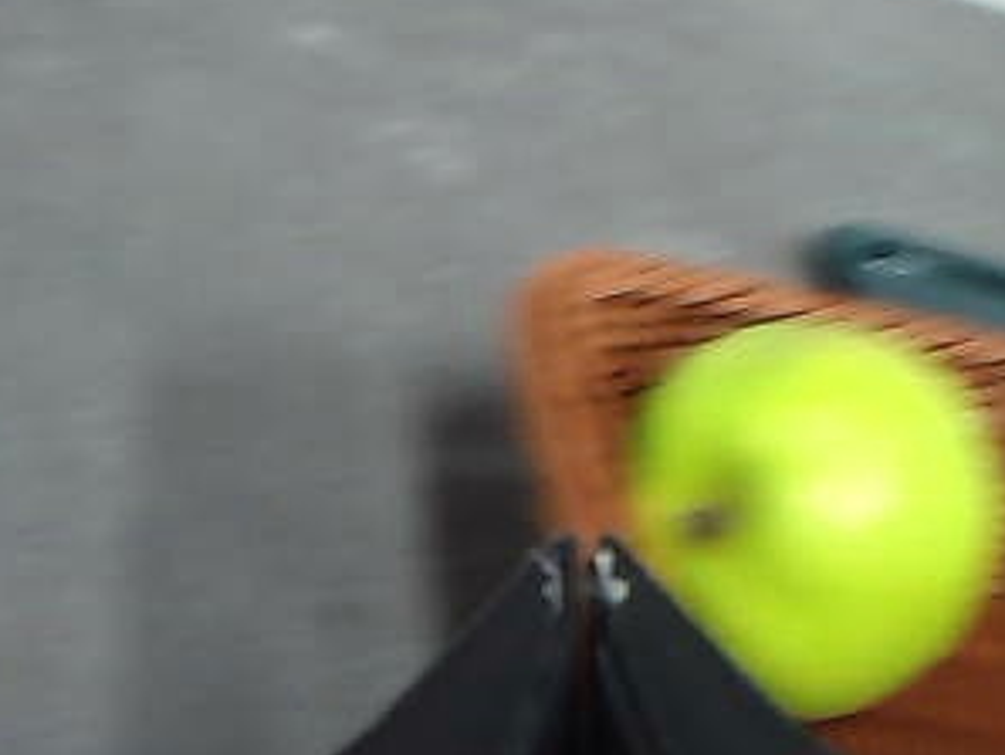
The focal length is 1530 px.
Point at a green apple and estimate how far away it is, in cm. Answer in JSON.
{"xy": [817, 465], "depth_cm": 26.3}
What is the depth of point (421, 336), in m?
0.398
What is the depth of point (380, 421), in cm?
36.1
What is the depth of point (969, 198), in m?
0.634
